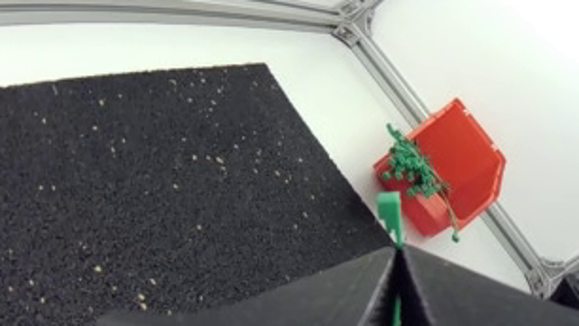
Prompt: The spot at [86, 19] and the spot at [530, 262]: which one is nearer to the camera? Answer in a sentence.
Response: Comparing the spot at [86, 19] with the spot at [530, 262], the nearer to the camera is the spot at [86, 19].

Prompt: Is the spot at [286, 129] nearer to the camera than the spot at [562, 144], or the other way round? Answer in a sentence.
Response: Looking at the spot at [562, 144] and the spot at [286, 129], the camera sits closer to the spot at [286, 129].

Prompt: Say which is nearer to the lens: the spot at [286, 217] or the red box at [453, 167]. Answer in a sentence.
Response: For the spot at [286, 217] versus the red box at [453, 167], closer to the camera is the spot at [286, 217].

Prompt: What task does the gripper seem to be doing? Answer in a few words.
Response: Handling small green items near a bin

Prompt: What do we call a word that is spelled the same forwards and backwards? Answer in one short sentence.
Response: It is called a palindrome.

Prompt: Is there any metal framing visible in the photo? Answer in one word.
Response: Yes

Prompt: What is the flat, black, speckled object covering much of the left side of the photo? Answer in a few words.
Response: A speckled rubber mat

